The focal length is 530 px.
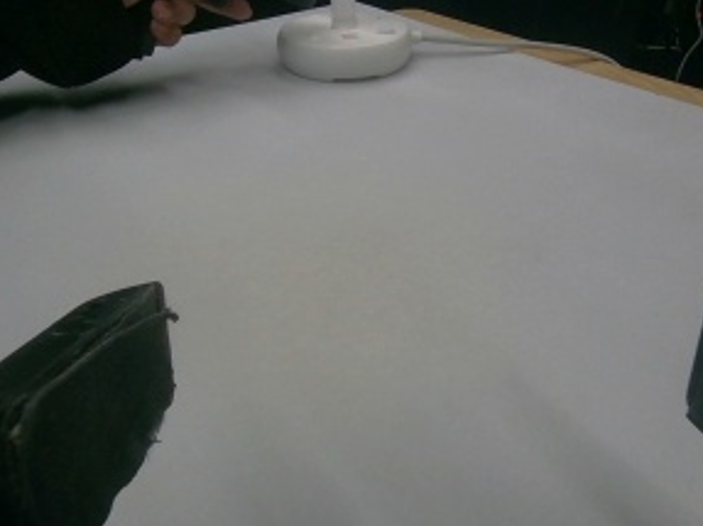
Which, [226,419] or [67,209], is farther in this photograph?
[67,209]

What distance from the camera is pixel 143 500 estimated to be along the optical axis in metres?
0.17

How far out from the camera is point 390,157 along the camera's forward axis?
34.0 cm

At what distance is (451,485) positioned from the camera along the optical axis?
0.17 metres

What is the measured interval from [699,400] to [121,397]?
0.09 m

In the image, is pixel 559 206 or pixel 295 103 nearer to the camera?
pixel 559 206

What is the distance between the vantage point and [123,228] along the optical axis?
0.940 feet

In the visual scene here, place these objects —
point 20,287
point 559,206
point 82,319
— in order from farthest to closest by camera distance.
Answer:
point 559,206, point 20,287, point 82,319

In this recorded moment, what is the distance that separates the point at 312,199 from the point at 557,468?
19.1cm

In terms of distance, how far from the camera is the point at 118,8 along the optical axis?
37.4 cm

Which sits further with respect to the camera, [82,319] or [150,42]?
[150,42]

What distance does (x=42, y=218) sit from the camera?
0.972 ft

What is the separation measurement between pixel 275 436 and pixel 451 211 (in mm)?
160

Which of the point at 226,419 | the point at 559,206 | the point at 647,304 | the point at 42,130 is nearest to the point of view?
the point at 226,419

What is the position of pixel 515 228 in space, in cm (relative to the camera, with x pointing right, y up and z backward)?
(8.6, 1.8, -27.5)

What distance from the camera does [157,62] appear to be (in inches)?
19.54

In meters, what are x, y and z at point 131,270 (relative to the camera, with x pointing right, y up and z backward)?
(-0.104, -0.004, -0.258)

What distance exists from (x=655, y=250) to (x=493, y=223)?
0.08 m

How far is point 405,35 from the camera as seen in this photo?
448mm

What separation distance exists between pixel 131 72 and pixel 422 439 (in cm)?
43.0

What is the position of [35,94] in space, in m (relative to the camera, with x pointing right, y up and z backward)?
(-0.254, 0.136, -0.441)

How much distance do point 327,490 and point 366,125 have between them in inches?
10.66

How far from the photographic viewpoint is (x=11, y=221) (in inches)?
11.66
